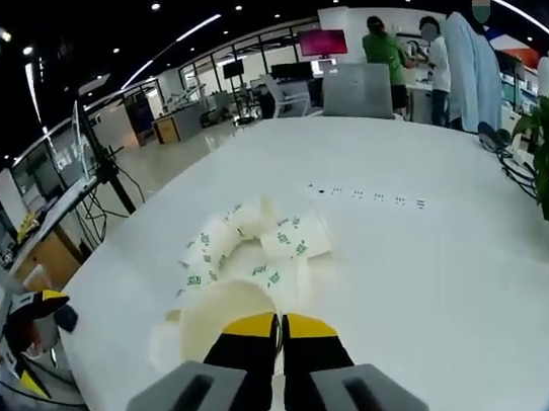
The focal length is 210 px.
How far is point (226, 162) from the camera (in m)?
0.67
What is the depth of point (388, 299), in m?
0.22
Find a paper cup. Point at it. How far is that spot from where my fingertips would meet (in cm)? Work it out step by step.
Where the fingertips would meet: pixel (296, 299), depth ≈ 12.8 cm
Paper cup: pixel (300, 236), depth ≈ 26.7 cm
Ahead = object depth − fingertip depth = 26.7 − 12.8 = 13.9 cm
Right of the fingertips ≈ 1.6 cm
Down from the fingertips ≈ -2.5 cm
Distance = √(ahead² + right² + down²) = √(13.9² + 1.6² + (-2.5)²) = 14.2 cm
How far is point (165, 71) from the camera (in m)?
4.71
